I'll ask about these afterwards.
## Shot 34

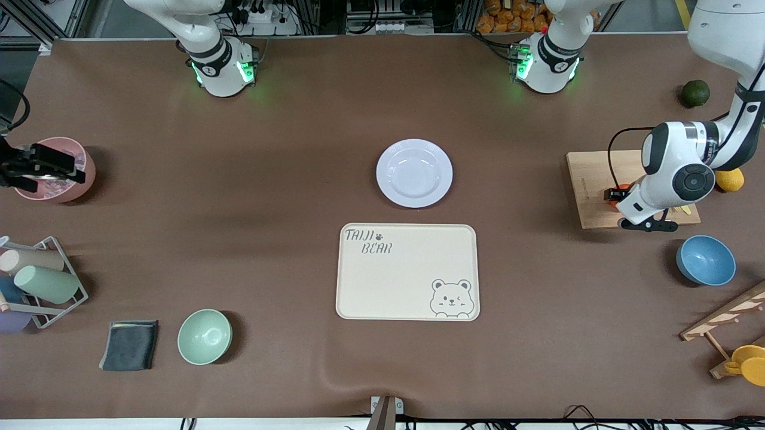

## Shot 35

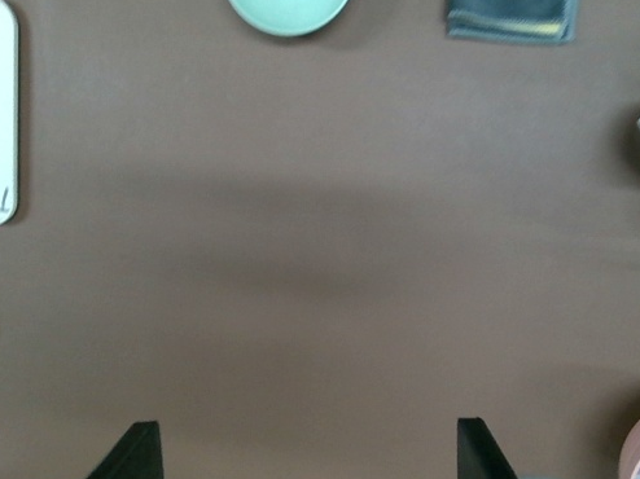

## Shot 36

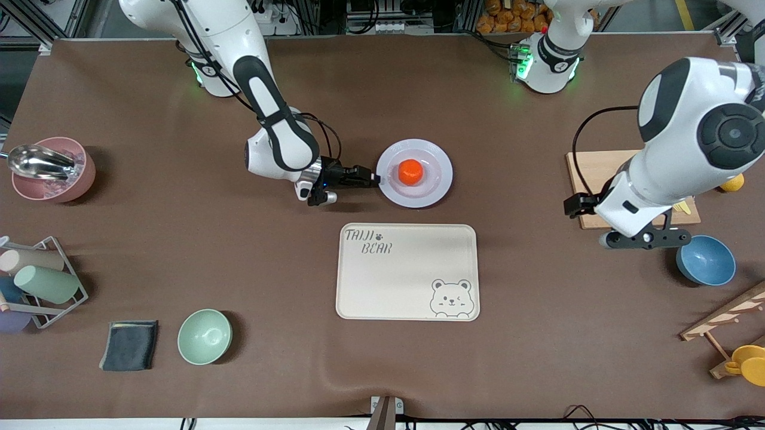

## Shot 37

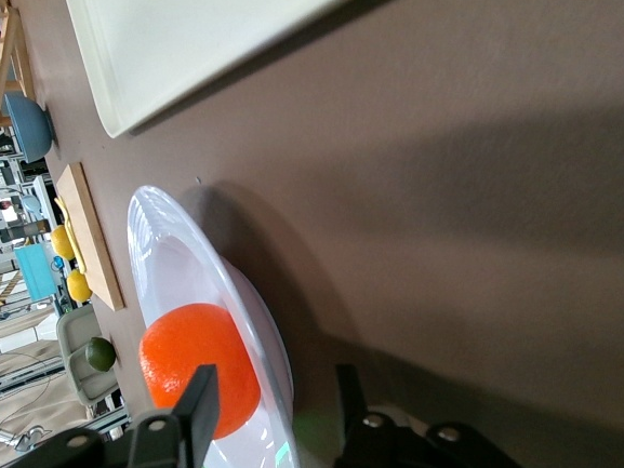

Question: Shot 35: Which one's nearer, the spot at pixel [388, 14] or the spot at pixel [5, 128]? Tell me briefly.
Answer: Pretty sure it's the spot at pixel [388, 14].

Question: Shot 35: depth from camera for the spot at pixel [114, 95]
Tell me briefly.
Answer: That's 58.7 cm.

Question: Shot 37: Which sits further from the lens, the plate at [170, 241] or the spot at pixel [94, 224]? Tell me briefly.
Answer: The spot at pixel [94, 224] is further.

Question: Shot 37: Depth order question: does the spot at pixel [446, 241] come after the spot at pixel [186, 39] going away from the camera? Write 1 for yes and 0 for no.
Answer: 0

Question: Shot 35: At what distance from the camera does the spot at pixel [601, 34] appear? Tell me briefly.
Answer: I'd estimate 48.4 cm.

